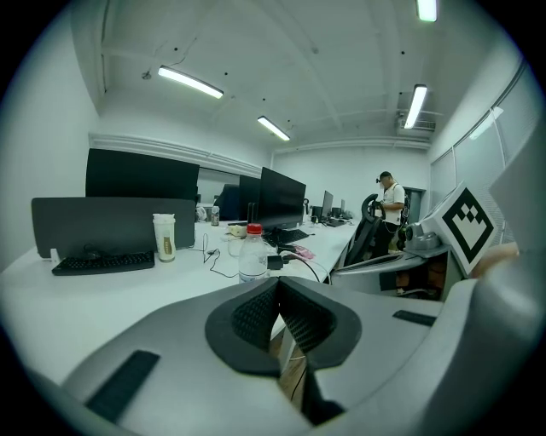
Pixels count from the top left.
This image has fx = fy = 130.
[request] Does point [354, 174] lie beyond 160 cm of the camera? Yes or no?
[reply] Yes.
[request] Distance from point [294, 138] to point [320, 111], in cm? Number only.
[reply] 147.4
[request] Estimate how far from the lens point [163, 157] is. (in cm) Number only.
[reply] 50.3
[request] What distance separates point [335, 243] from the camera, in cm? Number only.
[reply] 97.1
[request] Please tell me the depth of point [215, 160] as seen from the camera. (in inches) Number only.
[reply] 116.0
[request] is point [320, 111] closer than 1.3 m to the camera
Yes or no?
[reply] No.
